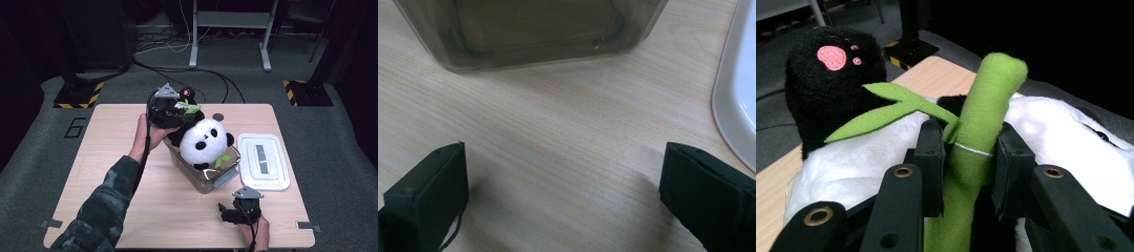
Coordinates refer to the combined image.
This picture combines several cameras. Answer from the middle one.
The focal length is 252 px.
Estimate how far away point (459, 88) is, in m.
0.131
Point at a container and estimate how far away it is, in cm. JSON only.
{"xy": [528, 35], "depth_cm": 11.8}
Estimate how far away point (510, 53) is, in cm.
12.7
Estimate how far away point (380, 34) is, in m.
0.153
